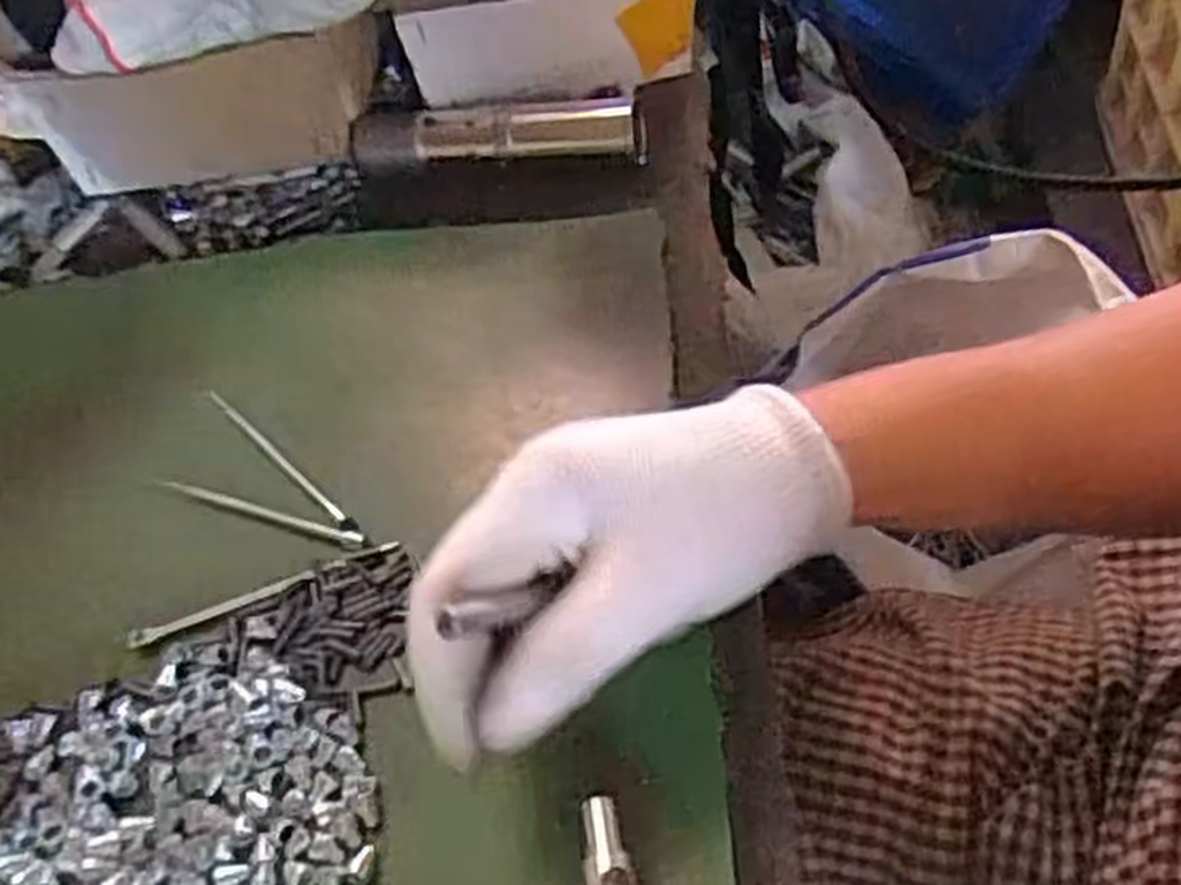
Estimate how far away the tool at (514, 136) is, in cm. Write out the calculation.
Edges: (351, 143), (639, 127)
Physical span across the line of sight ≈ 12.3 cm
Apparent span = √((639 - 351)² + (143 - 127)²) = 288 px
Focal length ≈ 1080 px
Depth = focal length · physical span / apparent span = 1080 · 12.3 / 288 = 46.1 cm
